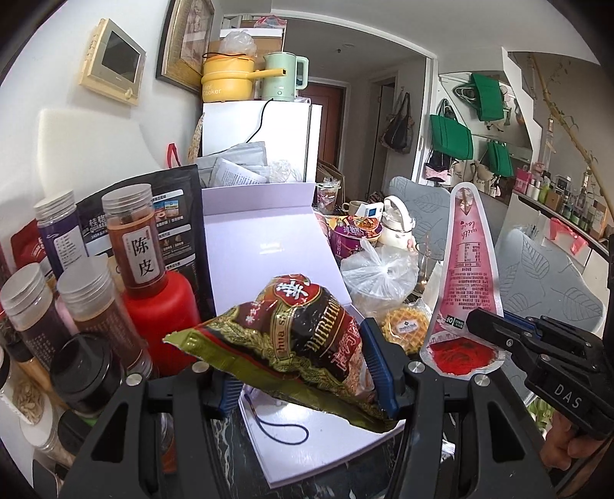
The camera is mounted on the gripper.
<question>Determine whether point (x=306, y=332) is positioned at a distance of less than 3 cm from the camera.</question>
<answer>No.</answer>
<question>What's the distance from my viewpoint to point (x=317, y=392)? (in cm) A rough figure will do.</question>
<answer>8 cm.</answer>
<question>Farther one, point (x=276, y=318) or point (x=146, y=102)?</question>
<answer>Point (x=146, y=102).</answer>
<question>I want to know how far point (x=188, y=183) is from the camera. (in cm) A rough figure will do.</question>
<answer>31 cm.</answer>
